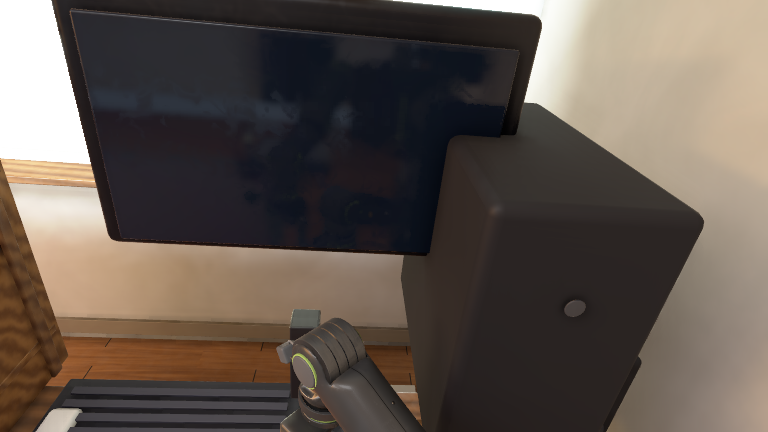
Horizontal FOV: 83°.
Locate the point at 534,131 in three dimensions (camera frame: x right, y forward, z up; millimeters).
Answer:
(216, 620, 121)

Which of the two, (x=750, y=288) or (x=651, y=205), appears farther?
(x=750, y=288)

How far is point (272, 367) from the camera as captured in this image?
77.29 inches

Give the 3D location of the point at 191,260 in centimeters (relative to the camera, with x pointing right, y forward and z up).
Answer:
(-82.5, 185.0, -19.1)

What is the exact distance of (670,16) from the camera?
0.86 metres

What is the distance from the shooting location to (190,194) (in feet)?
1.94

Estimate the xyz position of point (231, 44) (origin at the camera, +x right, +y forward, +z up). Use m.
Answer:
(-0.178, 0.504, 0.200)

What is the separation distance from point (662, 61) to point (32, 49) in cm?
175.7

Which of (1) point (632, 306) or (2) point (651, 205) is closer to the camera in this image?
(2) point (651, 205)

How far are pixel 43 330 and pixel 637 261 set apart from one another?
42.31 inches

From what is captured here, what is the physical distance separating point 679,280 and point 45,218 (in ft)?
6.92

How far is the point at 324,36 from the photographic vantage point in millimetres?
505

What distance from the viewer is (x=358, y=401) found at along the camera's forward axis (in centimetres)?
44.2

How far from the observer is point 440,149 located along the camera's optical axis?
58.0cm

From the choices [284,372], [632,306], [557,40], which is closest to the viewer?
[632,306]

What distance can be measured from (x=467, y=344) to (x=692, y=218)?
254 millimetres

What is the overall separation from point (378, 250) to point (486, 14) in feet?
1.14

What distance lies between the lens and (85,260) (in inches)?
71.75

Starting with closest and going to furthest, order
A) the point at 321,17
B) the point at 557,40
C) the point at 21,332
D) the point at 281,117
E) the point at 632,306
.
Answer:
the point at 632,306 → the point at 321,17 → the point at 281,117 → the point at 21,332 → the point at 557,40

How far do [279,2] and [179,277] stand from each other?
5.486 ft

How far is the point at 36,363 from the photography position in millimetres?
884

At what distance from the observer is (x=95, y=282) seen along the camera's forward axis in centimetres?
187.8

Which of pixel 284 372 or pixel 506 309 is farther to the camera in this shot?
pixel 284 372
